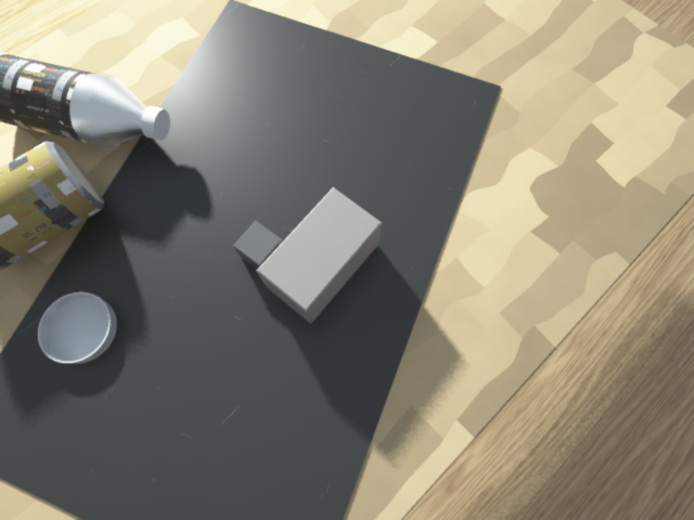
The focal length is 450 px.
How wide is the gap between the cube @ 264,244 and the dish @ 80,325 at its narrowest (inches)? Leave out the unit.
5

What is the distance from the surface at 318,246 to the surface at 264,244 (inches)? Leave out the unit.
2

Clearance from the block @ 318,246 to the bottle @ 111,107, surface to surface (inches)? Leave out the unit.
7

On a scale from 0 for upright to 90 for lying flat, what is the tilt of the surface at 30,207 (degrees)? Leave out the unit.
45

